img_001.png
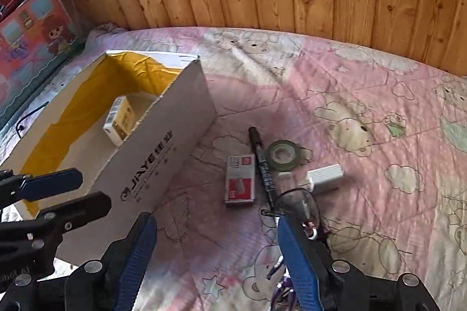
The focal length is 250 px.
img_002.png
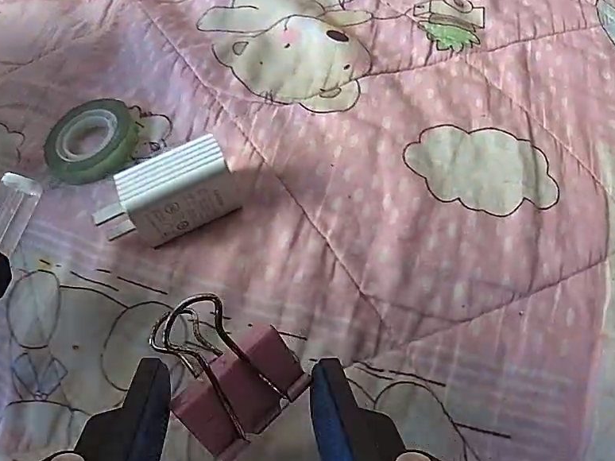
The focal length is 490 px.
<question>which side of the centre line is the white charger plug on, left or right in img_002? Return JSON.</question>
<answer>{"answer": "left"}</answer>
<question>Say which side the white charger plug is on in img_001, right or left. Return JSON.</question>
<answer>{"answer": "right"}</answer>
